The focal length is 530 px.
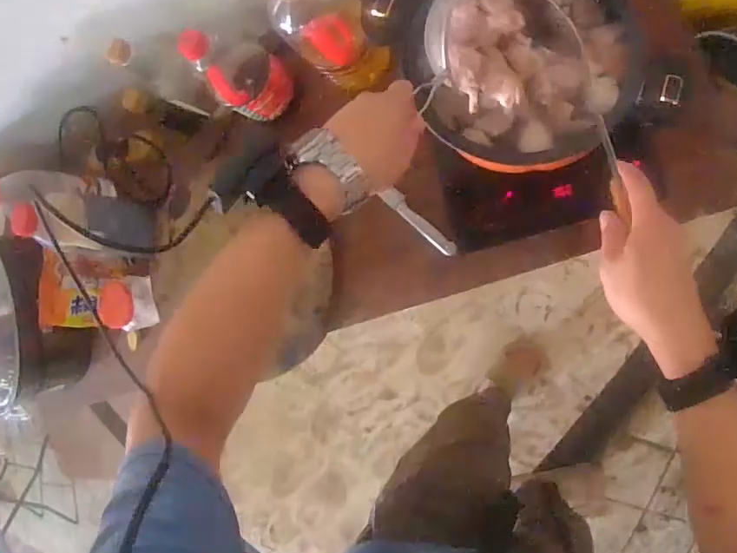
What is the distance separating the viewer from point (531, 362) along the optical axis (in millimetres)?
1271

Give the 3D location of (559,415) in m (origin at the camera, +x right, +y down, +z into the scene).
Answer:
(0.491, 0.375, 1.311)

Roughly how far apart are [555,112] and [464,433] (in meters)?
0.553

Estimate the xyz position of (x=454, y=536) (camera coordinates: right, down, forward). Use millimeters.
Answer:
(81, 297, 554)

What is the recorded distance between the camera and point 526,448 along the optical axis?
4.367ft

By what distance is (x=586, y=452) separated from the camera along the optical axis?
4.264 ft

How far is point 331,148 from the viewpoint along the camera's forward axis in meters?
0.390

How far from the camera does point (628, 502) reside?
129.3cm

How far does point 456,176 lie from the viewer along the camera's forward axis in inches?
28.88

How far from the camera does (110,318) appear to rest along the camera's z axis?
846 millimetres

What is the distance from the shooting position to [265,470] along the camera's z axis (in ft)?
5.092

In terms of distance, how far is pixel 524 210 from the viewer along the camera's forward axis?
0.712 metres

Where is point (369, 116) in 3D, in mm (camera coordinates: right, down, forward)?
(-3, -132, 436)

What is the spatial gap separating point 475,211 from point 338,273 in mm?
219
